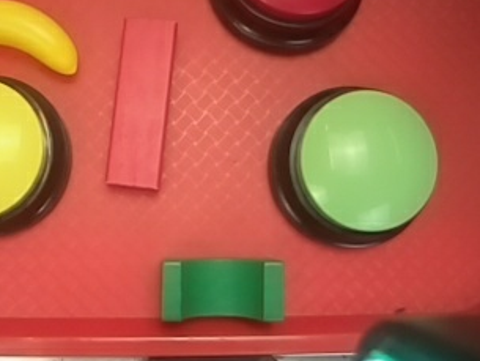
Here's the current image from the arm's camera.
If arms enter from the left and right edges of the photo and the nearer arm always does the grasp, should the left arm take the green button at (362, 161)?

No.

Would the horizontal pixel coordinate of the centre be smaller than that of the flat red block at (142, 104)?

No.

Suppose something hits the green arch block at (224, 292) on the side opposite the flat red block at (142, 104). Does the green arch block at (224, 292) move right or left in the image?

Left.

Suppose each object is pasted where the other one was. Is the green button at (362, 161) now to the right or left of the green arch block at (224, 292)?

Left.

